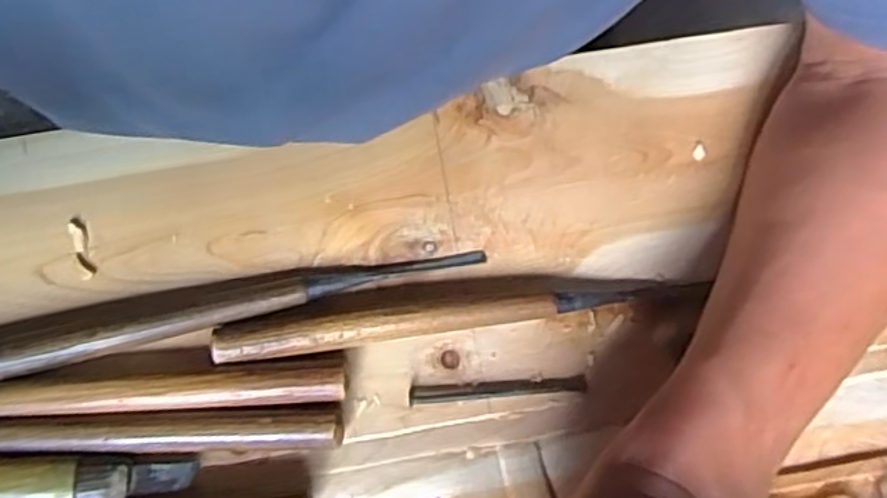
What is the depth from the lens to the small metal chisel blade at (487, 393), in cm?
36.3
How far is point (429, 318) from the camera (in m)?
0.354
